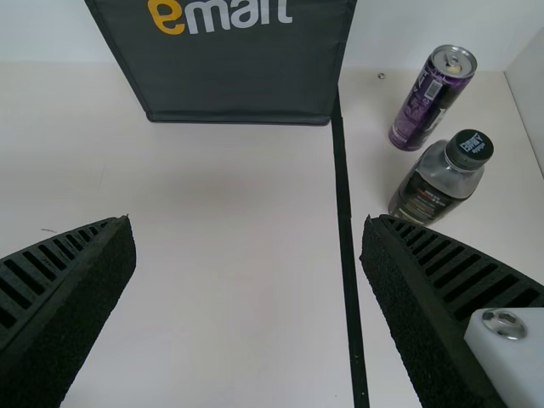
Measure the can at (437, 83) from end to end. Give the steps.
Actual size ≈ 15.7 cm
Opposite edges: (393, 144), (464, 48)
Apparent size = √((464 − 393)² + (144 − 48)²) = 119 px
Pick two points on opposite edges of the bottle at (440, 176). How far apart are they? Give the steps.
Actual size ≈ 6.6 cm
Opposite edges: (418, 160), (468, 197)
Apparent size = √((468 − 418)² + (197 − 160)²) = 62 px
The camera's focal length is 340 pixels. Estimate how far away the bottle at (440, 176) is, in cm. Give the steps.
Distance = focal length × actual size / apparent size = 340 × 6.6 / 62 = 36.2 cm
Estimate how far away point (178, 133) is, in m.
0.525
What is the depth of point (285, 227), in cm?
46.1
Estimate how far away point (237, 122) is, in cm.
53.4
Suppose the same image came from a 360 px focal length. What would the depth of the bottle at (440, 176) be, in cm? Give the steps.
Distance = focal length × actual size / apparent size = 360 × 6.6 / 62 = 38.3 cm
